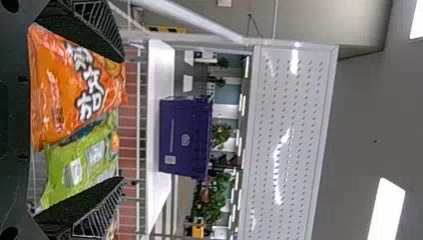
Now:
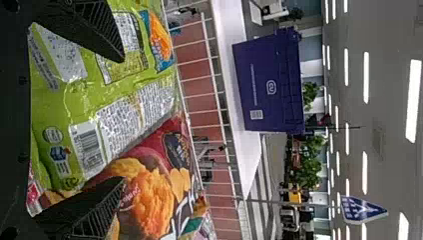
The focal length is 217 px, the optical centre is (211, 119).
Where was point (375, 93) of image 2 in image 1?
hidden
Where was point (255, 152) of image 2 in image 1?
[164, 192]
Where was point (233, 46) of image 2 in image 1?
[161, 101]
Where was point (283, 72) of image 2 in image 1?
[196, 130]
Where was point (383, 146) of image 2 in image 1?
hidden
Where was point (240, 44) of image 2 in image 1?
[167, 102]
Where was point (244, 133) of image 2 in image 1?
[157, 174]
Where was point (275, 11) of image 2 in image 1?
[206, 57]
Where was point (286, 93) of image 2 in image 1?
[196, 147]
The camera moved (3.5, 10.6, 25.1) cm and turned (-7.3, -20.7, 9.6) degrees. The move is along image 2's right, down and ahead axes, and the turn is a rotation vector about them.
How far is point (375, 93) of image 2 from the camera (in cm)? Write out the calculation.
Same point in image 1: hidden, so can't triangulate
Depth by eye ≈ 486.2 cm
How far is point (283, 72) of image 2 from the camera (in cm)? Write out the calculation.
Same point in image 1: (196, 130)
Lens distortion: small
With the camera's turn undone = (196, 130) rotated by (7.3, 20.7, -9.6) degrees = (276, 98)
Shift in y = 98 - 72 = 26 px
Pixels from centre = 98 - 119 = -21 px
Depth = (focal length × move down - pixels from centre × move ahead) / shift = (217 × 10.6 - (-21) × 25.1) / 26 = (2300.2 - (-527.1)) / 26 = 2827.3 / 26 = 108.7 cm
